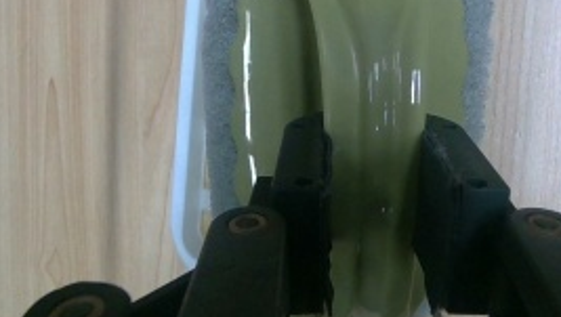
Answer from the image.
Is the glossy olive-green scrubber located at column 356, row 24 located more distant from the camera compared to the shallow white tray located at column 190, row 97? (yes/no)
no
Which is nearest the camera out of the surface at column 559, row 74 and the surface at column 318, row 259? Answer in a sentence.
The surface at column 318, row 259 is closer.
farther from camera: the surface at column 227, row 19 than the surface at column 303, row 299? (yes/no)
yes
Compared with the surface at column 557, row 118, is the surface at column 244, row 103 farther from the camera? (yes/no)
no
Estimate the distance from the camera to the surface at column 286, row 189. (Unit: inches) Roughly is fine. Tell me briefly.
Estimated at 3 inches.
